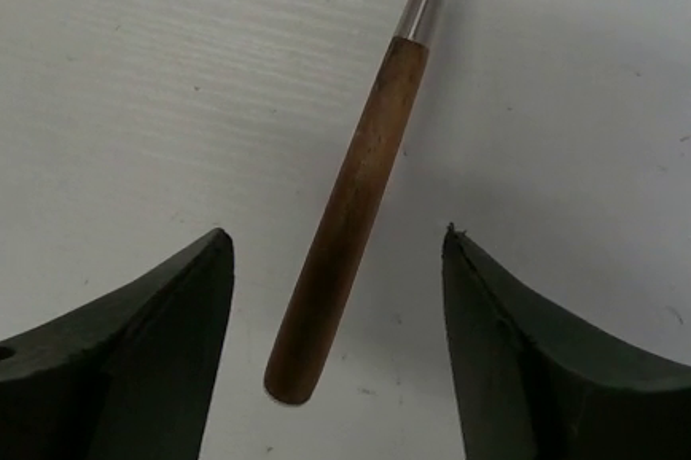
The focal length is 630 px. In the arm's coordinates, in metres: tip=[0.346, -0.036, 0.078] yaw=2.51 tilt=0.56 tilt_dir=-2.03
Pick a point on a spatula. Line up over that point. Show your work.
Spatula: at (360, 180)
Spot straight below the gripper: (343, 225)
Gap right in the picture ≈ 0.004 m
Gap up in the picture ≈ 0.010 m
Picture right, in the arm's axes = (cos(yaw), sin(yaw)) = (cos(2.51), sin(2.51)) = (-0.807, 0.590)
Picture up, in the arm's axes = (-sin(yaw), cos(yaw)) = (-0.590, -0.807)
Move = gap right × picture right + gap up × picture up = 0.004 × (-0.807, 0.590) + 0.010 × (-0.590, -0.807) = (-0.009, -0.006) m
Goal = tip + move = (0.346, -0.036) + (-0.009, -0.006) = (0.337, -0.042) m
Distance to move = √((-0.009)² + (-0.006)²) = 0.011 m
Lined up already (within 0.02 m)? 0.011 < 0.02, so yes
